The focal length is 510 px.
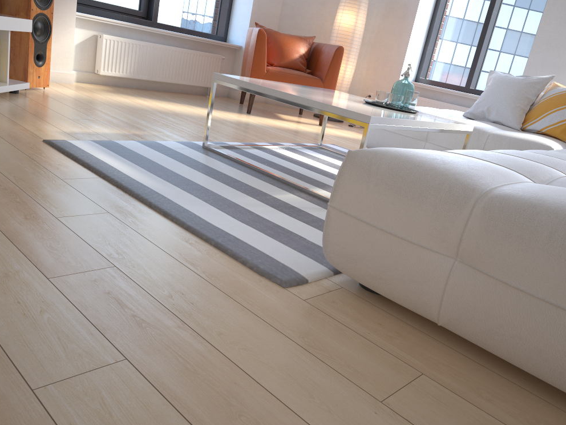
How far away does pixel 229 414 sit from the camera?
2.99 feet

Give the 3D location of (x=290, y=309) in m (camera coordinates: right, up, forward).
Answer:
(0.02, -0.25, 1.33)

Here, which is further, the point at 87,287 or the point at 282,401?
the point at 87,287

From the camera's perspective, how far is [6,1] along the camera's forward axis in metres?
3.50

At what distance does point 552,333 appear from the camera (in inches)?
43.4

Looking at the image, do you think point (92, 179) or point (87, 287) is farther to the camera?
point (92, 179)

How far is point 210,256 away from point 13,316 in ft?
1.96

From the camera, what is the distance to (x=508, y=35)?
5309 millimetres

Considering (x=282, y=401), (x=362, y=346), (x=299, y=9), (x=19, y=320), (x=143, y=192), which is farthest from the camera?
(x=299, y=9)

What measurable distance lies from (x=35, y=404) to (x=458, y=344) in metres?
1.00

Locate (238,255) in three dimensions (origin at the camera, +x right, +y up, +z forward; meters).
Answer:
(-0.14, -0.13, 1.58)

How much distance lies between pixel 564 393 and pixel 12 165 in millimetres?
2015

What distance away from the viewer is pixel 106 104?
380 cm

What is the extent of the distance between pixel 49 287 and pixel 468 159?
1200mm

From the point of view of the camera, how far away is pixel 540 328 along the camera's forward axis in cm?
112

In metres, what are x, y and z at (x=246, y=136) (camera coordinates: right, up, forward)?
(-0.27, 0.56, 3.70)

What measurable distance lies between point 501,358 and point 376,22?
17.4 ft

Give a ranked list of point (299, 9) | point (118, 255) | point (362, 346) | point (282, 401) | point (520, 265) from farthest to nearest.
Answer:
point (299, 9) → point (118, 255) → point (362, 346) → point (520, 265) → point (282, 401)

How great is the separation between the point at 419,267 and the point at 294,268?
0.41m

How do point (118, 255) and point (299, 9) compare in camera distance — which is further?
point (299, 9)

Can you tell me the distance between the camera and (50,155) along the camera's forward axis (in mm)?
2240

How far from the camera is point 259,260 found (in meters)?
1.56

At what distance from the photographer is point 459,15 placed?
564 centimetres
